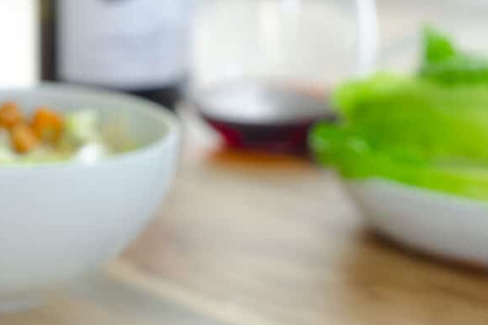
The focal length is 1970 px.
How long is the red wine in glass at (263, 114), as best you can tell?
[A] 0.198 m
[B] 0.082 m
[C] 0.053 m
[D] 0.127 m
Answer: B
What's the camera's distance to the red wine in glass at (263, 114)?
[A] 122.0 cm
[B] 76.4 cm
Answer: A
